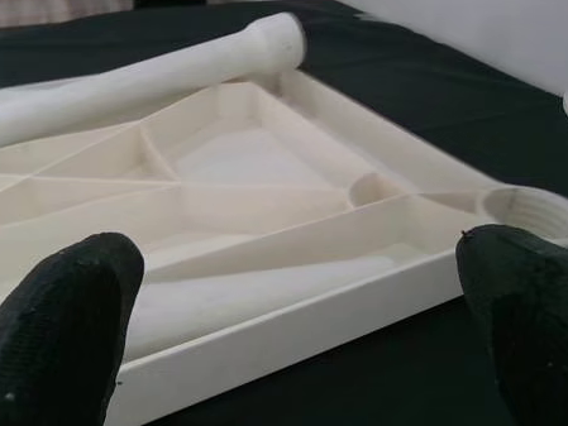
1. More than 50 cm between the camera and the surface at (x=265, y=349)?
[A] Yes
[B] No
[B] No
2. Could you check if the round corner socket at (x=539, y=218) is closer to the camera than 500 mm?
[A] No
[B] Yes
[B] Yes
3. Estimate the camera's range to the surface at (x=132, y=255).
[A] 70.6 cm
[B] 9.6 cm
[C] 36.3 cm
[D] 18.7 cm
[B] 9.6 cm
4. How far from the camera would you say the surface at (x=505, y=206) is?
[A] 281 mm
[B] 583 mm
[A] 281 mm
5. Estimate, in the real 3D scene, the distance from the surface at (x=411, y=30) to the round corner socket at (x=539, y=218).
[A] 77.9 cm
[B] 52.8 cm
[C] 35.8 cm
[B] 52.8 cm
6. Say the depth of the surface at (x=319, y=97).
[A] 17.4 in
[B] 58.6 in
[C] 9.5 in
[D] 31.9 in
[A] 17.4 in
